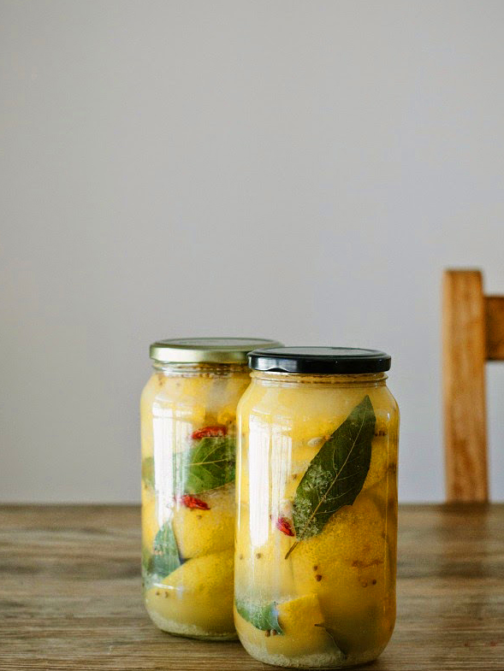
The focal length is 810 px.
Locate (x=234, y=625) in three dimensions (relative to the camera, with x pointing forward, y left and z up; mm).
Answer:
(548, 12, -198)

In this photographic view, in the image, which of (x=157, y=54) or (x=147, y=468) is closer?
(x=147, y=468)

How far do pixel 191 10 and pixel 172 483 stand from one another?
5.19 feet

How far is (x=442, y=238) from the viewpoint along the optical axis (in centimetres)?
194

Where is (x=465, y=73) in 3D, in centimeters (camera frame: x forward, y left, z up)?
(191, -50, 62)

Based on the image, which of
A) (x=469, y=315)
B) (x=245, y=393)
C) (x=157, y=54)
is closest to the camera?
(x=245, y=393)

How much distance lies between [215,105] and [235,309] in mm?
483

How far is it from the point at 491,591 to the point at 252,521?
27 cm

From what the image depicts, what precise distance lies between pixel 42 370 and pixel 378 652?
5.07 ft

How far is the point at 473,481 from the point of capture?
100cm

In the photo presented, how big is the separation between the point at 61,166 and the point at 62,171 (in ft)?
0.04

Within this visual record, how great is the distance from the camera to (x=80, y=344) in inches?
76.3

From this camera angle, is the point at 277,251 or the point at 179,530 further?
the point at 277,251

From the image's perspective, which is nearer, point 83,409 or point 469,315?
point 469,315

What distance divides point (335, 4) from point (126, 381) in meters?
1.02

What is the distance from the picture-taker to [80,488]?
6.49ft

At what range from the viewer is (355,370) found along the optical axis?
0.49 metres

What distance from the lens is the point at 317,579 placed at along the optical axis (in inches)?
19.4

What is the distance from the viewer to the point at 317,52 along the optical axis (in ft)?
6.23

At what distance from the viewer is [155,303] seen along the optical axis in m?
1.93

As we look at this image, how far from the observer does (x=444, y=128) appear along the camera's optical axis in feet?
6.29

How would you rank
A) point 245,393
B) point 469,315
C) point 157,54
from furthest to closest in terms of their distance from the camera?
point 157,54
point 469,315
point 245,393

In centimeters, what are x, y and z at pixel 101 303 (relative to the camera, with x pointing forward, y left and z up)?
(192, 36, 8)
